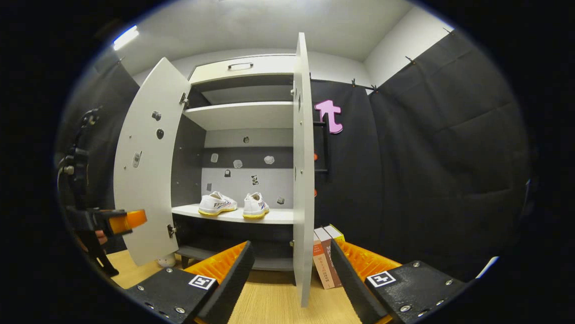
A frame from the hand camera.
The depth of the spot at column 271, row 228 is 28 inches.
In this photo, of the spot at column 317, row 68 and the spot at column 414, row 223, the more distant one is the spot at column 317, row 68.
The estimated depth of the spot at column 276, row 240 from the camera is 27 inches.
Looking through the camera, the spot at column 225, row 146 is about 32 inches away.
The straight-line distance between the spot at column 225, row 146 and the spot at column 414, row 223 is 45 inches.
